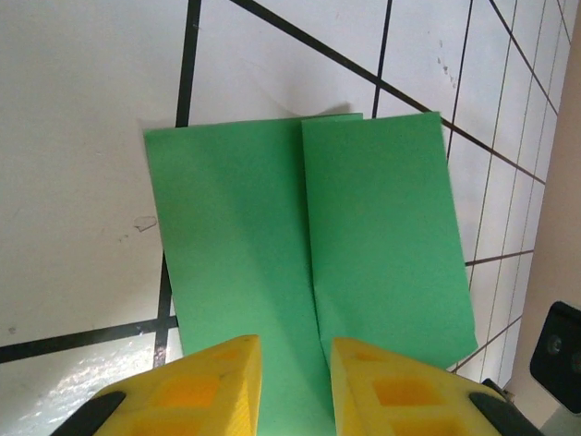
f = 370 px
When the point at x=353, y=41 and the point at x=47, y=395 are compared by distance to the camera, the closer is the point at x=47, y=395.
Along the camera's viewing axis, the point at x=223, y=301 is 0.123 m out.
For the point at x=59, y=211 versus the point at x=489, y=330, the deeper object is the point at x=489, y=330.
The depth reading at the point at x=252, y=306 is 0.132 m.
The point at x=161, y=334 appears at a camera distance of 0.108 m.
